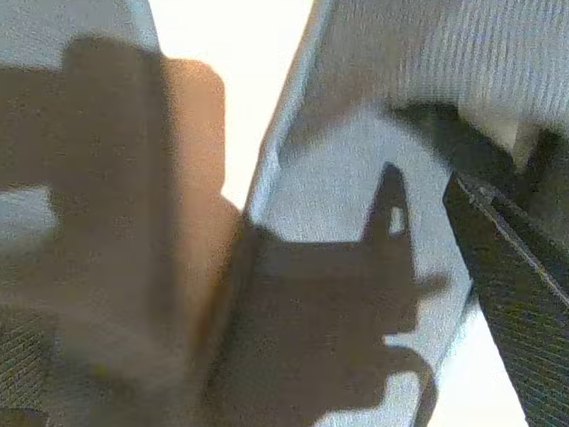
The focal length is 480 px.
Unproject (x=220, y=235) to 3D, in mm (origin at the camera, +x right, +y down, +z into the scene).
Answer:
(-20, 7, 146)

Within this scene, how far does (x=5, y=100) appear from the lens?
0.385ft

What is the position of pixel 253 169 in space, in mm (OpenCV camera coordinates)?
(-10, -13, 143)

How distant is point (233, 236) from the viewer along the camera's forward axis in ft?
0.483

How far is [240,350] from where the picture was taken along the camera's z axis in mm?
147

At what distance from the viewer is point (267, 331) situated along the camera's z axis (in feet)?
0.482

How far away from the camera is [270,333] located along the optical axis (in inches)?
5.77

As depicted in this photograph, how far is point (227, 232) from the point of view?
146 mm

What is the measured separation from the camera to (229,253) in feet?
0.484

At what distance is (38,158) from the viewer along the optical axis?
0.400 ft

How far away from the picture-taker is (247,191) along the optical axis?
0.474 feet

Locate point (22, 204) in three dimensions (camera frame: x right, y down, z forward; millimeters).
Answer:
(-71, -2, 122)
